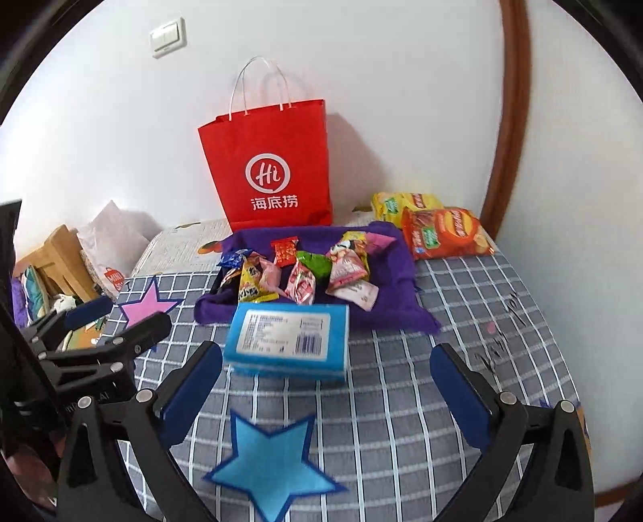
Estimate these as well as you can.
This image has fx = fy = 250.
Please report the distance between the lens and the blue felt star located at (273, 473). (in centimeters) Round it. The blue felt star located at (273, 473) sits about 21 cm away.
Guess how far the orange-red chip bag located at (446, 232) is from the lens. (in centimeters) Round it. It's 44 cm away.
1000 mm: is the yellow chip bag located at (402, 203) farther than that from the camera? No.
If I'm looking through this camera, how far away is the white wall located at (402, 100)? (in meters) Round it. Roughly 0.43 m from the viewpoint.
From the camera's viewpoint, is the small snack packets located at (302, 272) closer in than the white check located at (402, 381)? No.
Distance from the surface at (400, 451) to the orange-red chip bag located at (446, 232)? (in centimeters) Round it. Close to 39 cm.
